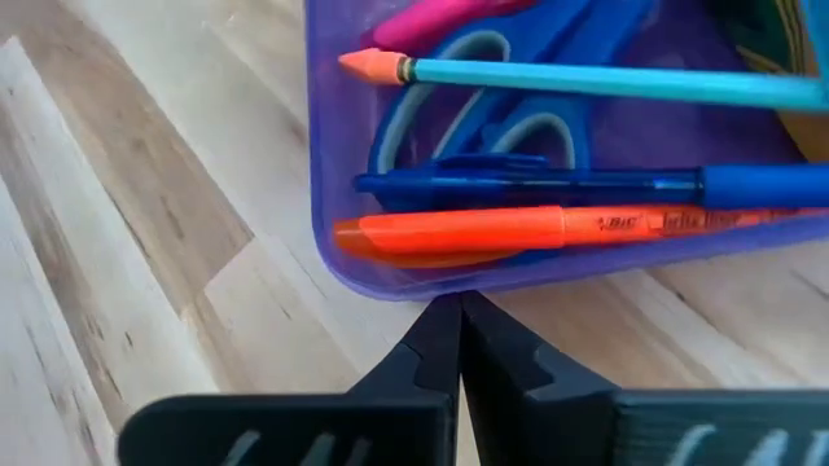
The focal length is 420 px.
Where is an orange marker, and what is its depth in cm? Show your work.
Position in the image: (461, 232)
Edge pixels: (334, 238), (792, 215)
Apparent size = sqrt((792 - 334)^2 + (238 - 215)^2) = 459 px
Actual size: about 11.8 cm
Depth = focal length * actual size / apparent size = 420 * 11.8 / 459 = 10.8 cm
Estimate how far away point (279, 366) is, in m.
0.15
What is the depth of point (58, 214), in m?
0.20
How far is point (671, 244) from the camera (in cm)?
11.6
